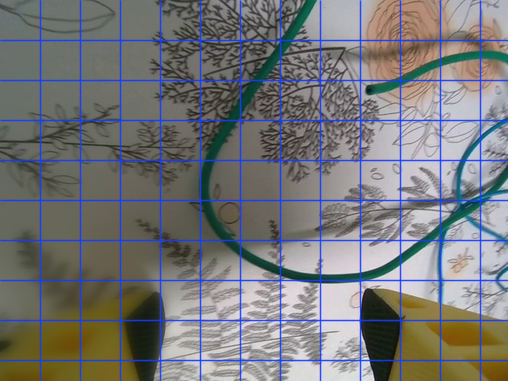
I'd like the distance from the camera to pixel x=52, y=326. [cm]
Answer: Depth: 7.0 centimetres.
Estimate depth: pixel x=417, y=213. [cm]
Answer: It's roughly 13.6 centimetres from the lens.
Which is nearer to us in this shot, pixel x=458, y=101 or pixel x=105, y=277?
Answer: That would be pixel x=105, y=277.
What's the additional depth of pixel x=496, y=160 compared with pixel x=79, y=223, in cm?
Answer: About 6.5 centimetres.
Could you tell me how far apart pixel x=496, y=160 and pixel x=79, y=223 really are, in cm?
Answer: 18.0 centimetres
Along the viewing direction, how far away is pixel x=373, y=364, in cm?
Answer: Pixel x=373, y=364 sits about 8.6 centimetres away.
